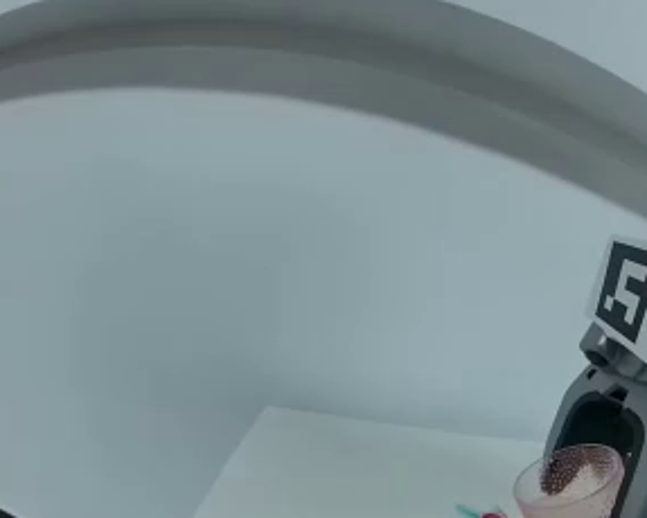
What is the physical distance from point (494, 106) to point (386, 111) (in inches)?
8.46

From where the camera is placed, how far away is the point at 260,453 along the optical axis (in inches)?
18.97

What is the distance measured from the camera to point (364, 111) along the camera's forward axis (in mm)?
686

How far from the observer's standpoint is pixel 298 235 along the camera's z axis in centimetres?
69.7

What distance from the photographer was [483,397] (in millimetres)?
614

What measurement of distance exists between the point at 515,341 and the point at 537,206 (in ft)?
0.950

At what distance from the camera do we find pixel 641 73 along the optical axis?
1.454ft

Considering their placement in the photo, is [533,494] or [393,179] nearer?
[533,494]

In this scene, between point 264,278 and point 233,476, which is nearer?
point 233,476

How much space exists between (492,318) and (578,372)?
0.828ft

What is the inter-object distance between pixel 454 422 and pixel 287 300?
1.408 ft

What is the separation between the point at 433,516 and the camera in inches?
13.45

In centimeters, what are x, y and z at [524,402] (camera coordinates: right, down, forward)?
(42.0, 29.8, 59.5)

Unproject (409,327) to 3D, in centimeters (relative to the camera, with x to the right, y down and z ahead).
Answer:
(16.3, 13.1, 65.0)

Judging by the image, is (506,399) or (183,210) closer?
(506,399)

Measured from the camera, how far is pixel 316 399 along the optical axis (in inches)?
26.70

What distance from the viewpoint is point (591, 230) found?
1.929 ft

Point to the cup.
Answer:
(573, 498)
